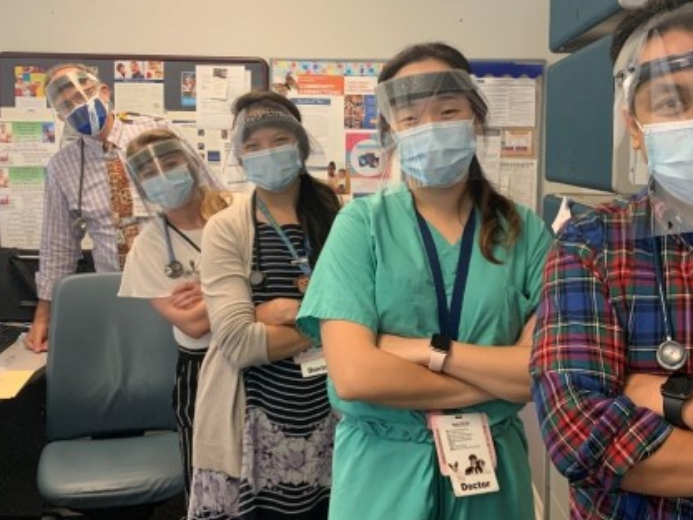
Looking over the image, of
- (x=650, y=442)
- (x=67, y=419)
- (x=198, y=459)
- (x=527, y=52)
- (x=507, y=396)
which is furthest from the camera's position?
(x=527, y=52)

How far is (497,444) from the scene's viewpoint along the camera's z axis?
1.37 m

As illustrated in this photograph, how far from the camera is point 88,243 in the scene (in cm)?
353

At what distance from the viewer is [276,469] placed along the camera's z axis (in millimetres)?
1865

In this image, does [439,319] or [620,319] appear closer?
[620,319]

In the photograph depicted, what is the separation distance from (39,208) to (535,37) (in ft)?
8.41

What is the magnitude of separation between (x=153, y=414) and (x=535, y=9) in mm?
2551

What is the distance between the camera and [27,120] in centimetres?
373

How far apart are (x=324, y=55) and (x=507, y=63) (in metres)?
0.90

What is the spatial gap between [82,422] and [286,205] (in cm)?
130

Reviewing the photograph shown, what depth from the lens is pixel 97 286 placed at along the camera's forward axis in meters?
2.78

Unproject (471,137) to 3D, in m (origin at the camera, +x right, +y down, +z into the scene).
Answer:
(0.24, -0.23, 1.42)

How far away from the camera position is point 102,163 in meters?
3.13

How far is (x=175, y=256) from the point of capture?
2.11m

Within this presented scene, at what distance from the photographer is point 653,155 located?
40.2 inches

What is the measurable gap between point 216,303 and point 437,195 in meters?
0.64

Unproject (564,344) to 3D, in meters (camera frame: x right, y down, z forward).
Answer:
(0.29, 0.11, 1.00)

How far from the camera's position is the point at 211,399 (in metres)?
1.86

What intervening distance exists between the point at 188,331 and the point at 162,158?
50 cm

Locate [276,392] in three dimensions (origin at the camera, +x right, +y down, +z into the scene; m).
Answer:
(-0.17, 0.32, 1.86)

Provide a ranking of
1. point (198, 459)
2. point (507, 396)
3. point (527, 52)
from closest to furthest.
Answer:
point (507, 396), point (198, 459), point (527, 52)

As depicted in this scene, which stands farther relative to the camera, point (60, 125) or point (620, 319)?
point (60, 125)

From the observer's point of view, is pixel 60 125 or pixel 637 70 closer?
pixel 637 70
